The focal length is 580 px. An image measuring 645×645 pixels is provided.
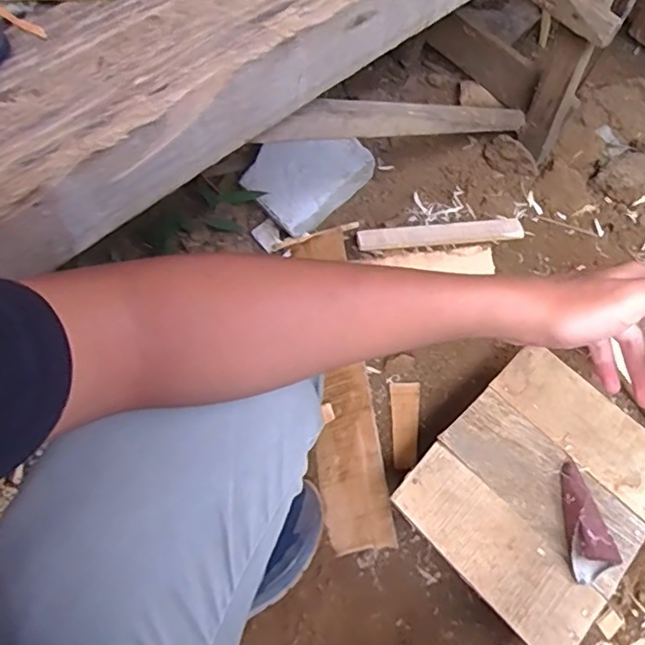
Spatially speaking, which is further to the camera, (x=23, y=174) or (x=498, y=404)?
(x=498, y=404)

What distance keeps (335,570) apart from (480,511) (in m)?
0.202

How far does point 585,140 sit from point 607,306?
2.693ft

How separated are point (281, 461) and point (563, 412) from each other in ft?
1.345

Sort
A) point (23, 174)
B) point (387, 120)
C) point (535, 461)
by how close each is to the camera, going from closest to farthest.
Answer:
point (23, 174) < point (387, 120) < point (535, 461)

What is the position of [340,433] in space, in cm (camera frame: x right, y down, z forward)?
(2.8, 14.9, 82.8)

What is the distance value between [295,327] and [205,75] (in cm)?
16.2

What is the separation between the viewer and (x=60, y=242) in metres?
0.371

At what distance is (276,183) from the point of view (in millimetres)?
1000

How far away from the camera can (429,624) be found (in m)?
0.704

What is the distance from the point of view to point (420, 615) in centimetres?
71.0

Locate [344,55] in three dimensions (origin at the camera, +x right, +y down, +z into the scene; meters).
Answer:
(0.016, -0.203, 0.418)

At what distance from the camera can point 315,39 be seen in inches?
14.97

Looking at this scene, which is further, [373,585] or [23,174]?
[373,585]

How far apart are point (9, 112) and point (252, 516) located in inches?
11.92

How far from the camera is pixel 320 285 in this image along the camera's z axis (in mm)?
357

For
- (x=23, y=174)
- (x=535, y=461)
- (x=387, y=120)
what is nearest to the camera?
(x=23, y=174)

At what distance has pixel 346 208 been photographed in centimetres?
103.2

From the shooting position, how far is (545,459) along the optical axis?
2.224 ft

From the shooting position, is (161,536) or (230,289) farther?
(161,536)

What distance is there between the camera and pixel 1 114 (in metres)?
0.330

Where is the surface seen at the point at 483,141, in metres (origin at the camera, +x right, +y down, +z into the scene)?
(0.308, -0.347, 1.050)
